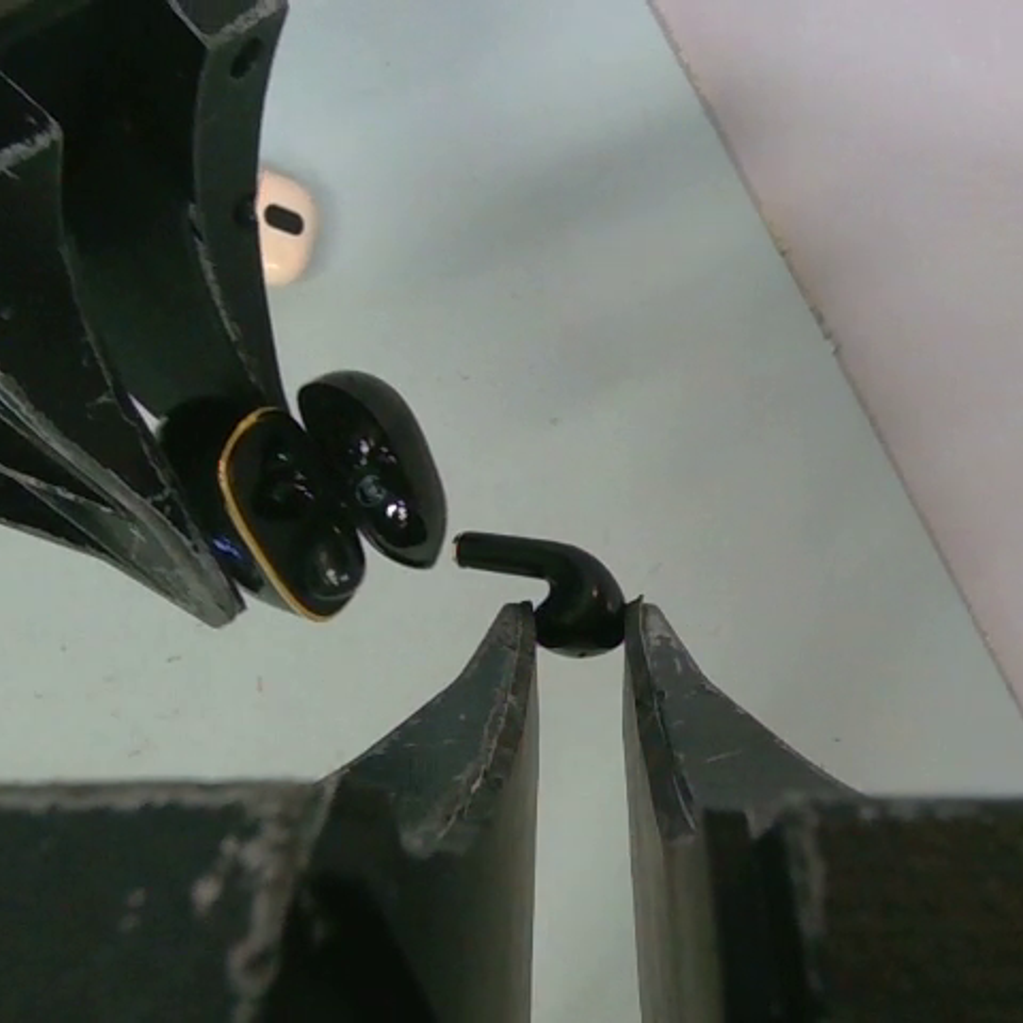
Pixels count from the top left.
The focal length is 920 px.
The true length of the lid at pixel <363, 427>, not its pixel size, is 4.7 cm.
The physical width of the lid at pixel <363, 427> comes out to 1.9 cm.
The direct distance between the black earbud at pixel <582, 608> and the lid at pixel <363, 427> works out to 6.8 cm.
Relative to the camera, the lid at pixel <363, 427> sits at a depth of 18.2 cm.
